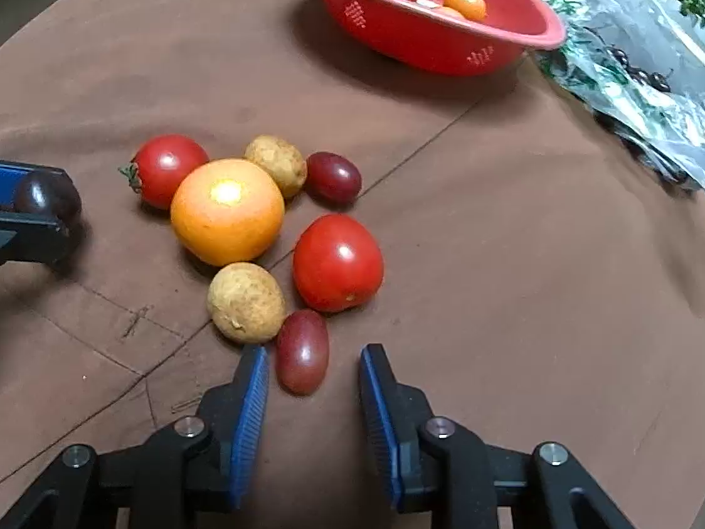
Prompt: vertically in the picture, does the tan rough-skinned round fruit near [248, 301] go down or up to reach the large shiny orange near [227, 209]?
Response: Up

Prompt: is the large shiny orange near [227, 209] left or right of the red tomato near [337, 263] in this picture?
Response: Left

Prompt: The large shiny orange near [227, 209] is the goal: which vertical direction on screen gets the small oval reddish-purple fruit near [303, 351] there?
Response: Up

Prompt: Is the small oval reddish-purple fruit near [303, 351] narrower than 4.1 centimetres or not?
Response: Yes

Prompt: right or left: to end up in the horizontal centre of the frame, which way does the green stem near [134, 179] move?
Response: Right

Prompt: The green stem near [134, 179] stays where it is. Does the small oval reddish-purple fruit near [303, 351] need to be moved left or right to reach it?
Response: Left

